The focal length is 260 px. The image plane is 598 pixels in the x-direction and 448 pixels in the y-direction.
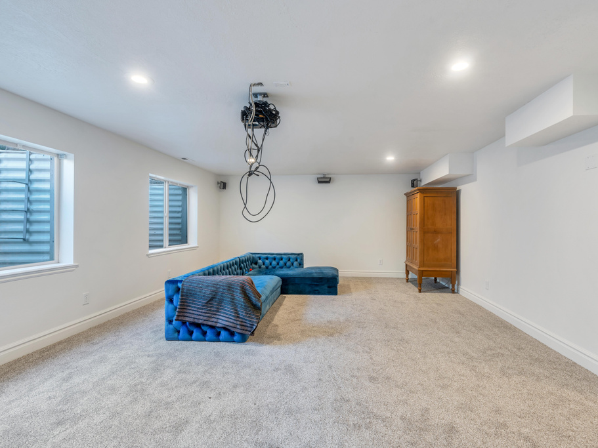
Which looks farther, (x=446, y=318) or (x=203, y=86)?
(x=446, y=318)

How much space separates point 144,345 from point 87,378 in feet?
1.85

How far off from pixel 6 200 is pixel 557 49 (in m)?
4.54

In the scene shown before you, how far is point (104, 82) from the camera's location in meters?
2.14

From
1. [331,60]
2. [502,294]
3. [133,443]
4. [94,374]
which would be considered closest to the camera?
[133,443]

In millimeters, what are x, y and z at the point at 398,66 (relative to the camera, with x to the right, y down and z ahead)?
(697, -1102, 1818)

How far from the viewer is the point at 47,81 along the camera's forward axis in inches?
85.0

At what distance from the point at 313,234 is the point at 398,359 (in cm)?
389

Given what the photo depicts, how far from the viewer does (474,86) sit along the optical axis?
206cm

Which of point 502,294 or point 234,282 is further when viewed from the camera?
point 502,294

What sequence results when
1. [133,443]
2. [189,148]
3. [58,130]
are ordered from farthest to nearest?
[189,148], [58,130], [133,443]

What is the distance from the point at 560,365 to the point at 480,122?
2.41 metres

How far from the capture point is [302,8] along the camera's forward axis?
1.36 m

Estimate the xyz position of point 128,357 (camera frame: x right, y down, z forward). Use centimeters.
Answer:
(-149, 117, 239)

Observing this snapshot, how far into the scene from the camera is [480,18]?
4.51 feet

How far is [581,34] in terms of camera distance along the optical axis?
1.47 m

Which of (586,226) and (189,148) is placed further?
(189,148)

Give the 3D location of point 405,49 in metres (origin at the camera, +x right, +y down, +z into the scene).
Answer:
(0.67, -1.10, 1.64)

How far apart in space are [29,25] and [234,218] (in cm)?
482

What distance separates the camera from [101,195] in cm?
324

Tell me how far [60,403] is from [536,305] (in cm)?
416

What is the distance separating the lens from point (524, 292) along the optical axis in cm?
287

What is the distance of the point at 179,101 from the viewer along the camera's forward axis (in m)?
2.47
